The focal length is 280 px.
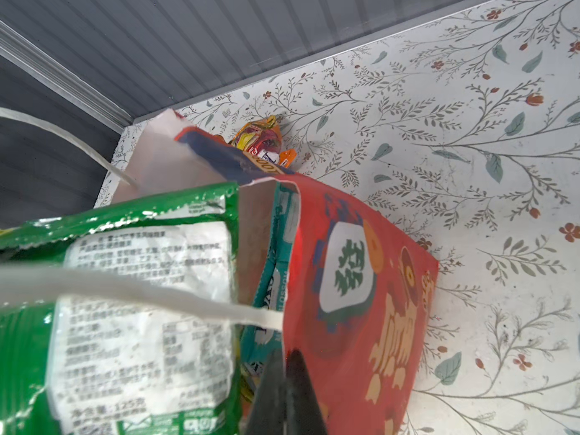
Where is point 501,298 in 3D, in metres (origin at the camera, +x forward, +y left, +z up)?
(0.282, -0.206, -0.074)

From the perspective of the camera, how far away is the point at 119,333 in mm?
97

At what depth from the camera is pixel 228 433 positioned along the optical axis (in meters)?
0.105

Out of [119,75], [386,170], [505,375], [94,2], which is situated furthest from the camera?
[119,75]

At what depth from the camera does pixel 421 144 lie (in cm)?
37.1

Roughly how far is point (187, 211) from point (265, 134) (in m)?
0.365

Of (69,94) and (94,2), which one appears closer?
(94,2)

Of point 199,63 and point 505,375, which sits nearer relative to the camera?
point 505,375

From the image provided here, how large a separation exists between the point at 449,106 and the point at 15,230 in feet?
1.429

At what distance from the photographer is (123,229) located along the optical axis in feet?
0.347

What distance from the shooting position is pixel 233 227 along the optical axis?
0.374ft

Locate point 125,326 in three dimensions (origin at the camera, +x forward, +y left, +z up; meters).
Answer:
(0.098, 0.057, -0.035)

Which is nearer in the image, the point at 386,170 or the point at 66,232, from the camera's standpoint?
the point at 66,232

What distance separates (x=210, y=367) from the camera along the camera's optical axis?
0.104m

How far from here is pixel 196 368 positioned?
0.336 feet

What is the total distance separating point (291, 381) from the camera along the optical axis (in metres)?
0.078

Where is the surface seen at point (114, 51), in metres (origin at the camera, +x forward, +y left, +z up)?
(0.613, 0.395, 0.351)

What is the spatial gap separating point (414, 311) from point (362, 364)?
0.097m

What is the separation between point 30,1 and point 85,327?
751mm

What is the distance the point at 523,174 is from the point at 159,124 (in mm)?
362

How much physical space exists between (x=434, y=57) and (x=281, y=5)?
27.2 cm

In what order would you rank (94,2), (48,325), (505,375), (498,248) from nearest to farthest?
(48,325) → (505,375) → (498,248) → (94,2)

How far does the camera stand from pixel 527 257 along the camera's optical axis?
0.283 metres
